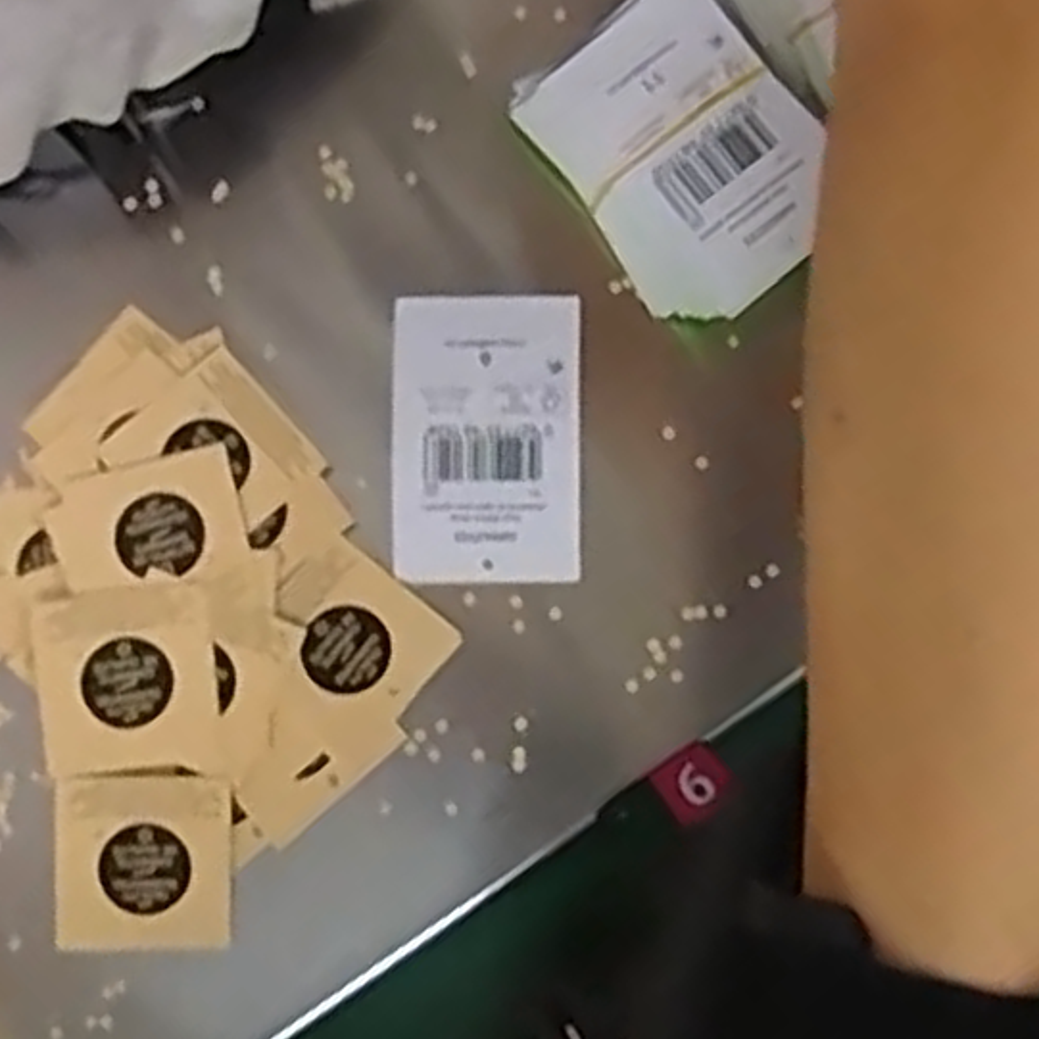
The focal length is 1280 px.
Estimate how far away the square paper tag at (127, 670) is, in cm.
32.8
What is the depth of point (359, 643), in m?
0.33
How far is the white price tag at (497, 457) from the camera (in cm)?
33.8
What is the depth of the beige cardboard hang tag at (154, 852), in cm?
32.3
